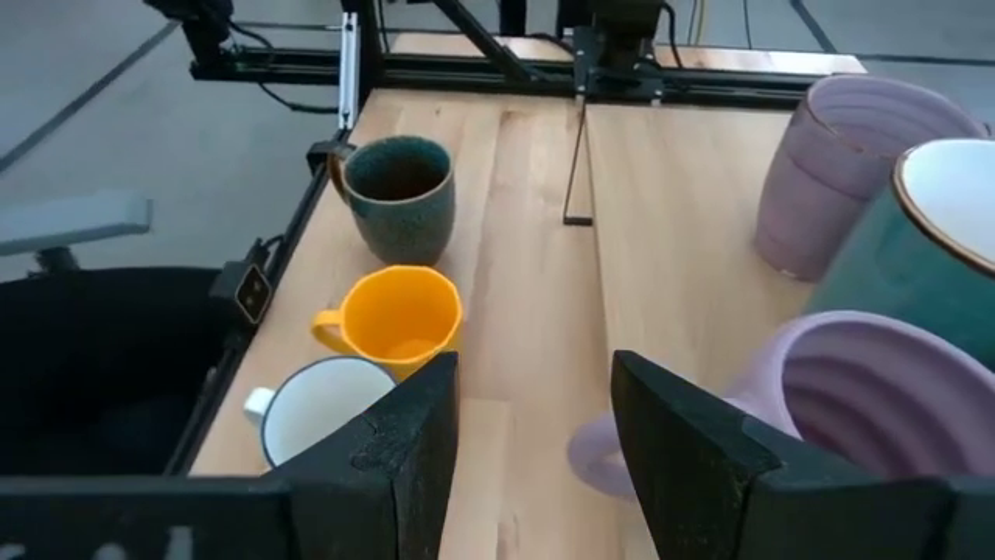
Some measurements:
Alignment to the ribbed lavender mug at (x=865, y=117), two components please: lateral and vertical.
A) left 20.8 centimeters, up 4.4 centimeters B) right 20.8 centimeters, up 4.4 centimeters C) right 20.8 centimeters, down 4.4 centimeters D) left 20.8 centimeters, down 4.4 centimeters
=> B) right 20.8 centimeters, up 4.4 centimeters
In gripper-forward terms, how far away is the dark mug at (x=392, y=176) from the tips?
A) 24.2 centimeters B) 40.4 centimeters C) 67.6 centimeters D) 113.0 centimeters
=> B) 40.4 centimeters
Quick one: depth of the ribbed lavender mug at (x=865, y=117)?
A) 29.4 centimeters B) 53.7 centimeters C) 98.3 centimeters D) 16.1 centimeters
=> A) 29.4 centimeters
Looking at the image, how far left or right of the fingertips is the dark mug at (x=392, y=176)?
A) left 11.1 centimeters B) right 11.1 centimeters
=> A) left 11.1 centimeters
if the hand moves 4.5 centimeters straight ahead, does it still fall short of the blue mug at (x=910, y=273)
A) No B) Yes
=> B) Yes
